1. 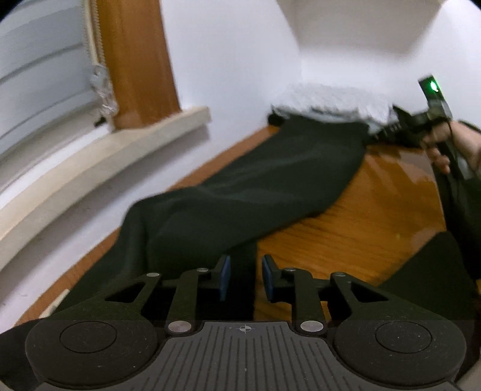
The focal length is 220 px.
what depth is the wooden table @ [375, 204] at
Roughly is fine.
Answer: 0.26 m
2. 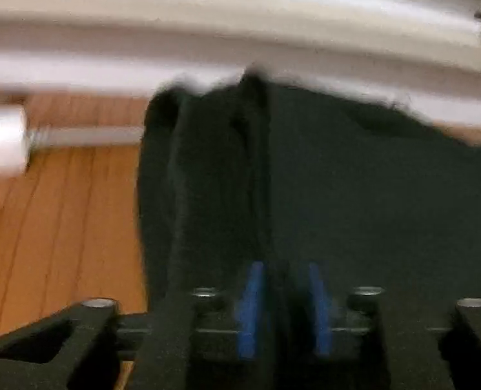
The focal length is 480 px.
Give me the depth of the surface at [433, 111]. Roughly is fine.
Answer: 0.57 m
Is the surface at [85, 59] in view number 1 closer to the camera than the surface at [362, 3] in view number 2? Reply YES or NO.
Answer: YES
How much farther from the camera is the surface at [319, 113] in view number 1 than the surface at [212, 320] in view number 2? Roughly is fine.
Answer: 0.41 m
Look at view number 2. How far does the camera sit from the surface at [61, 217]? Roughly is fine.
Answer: 0.30 m
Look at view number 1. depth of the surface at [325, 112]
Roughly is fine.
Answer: 0.49 m
